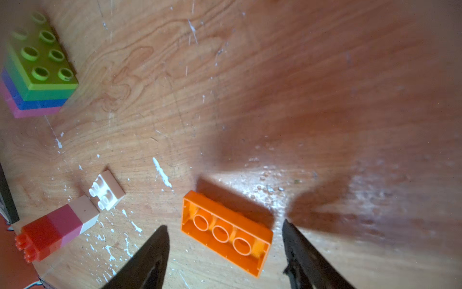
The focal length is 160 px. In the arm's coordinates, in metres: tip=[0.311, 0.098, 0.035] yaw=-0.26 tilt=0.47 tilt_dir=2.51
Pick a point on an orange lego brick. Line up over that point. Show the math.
Orange lego brick: at (226, 232)
Spot straight below the gripper: (235, 218)
Gap right in the picture ~ -0.006 m
Gap up in the picture ~ -0.012 m
Picture right, in the arm's axes = (cos(yaw), sin(yaw)) = (cos(-0.26), sin(-0.26)) = (0.966, -0.257)
Picture up, in the arm's axes = (-sin(yaw), cos(yaw)) = (0.257, 0.966)
Move = gap right * picture right + gap up * picture up = -0.006 * (0.966, -0.257) + (-0.012) * (0.257, 0.966) = (-0.009, -0.010) m
Target = tip + move = (0.311, 0.098) + (-0.009, -0.010) = (0.302, 0.088) m
Length of the move = sqrt((-0.009)**2 + (-0.010)**2) = 0.013 m
Already lined up (within 0.02 m)? 0.013 < 0.02, so yes
